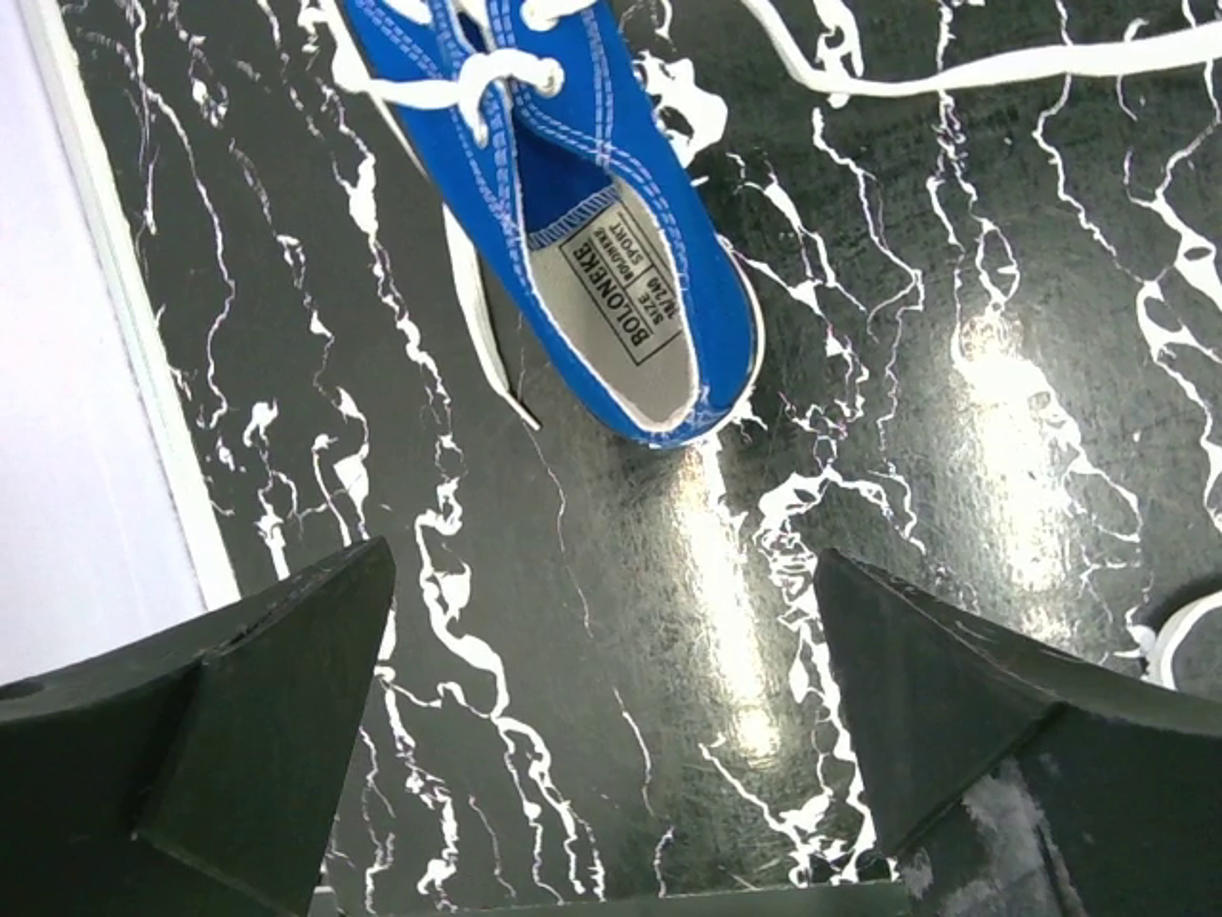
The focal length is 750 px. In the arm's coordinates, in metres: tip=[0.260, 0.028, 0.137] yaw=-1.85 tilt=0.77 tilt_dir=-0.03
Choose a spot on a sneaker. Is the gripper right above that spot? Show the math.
Sneaker: pixel (1186, 658)
Where the gripper would land: (690, 476)
Gap right in the picture ≈ 0.165 m
Gap up in the picture ≈ -0.054 m
Picture right, in the arm's axes = (cos(yaw), sin(yaw)) = (cos(-1.85), sin(-1.85)) = (-0.276, -0.961)
Picture up, in the arm's axes = (-sin(yaw), cos(yaw)) = (0.961, -0.276)
Move = gap right × picture right + gap up × picture up = 0.165 × (-0.276, -0.961) + (-0.054) × (0.961, -0.276) = (-0.097, -0.144) m
Target = tip + move = (0.260, 0.028) + (-0.097, -0.144) = (0.163, -0.116) m
Length of the move = √((-0.097)² + (-0.144)²) = 0.174 m
Lined up (within 0.02 m)? 0.174 ≥ 0.02, so no
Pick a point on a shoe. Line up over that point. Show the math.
Shoe: pixel (520, 104)
Where the gripper would land: (690, 476)
Gap right in the picture ≈ -0.040 m
Gap up in the picture ≈ 0.110 m
Picture right, in the arm's axes = (cos(yaw), sin(yaw)) = (cos(-1.85), sin(-1.85)) = (-0.276, -0.961)
Picture up, in the arm's axes = (-sin(yaw), cos(yaw)) = (0.961, -0.276)
Move = gap right × picture right + gap up × picture up = -0.040 × (-0.276, -0.961) + 0.110 × (0.961, -0.276) = (0.117, 0.008) m
Target = tip + move = (0.260, 0.028) + (0.117, 0.008) = (0.377, 0.036) m
Length of the move = √(0.117² + 0.008²) = 0.117 m
Lined up before moving (within 0.02 m)? 0.117 ≥ 0.02, so no
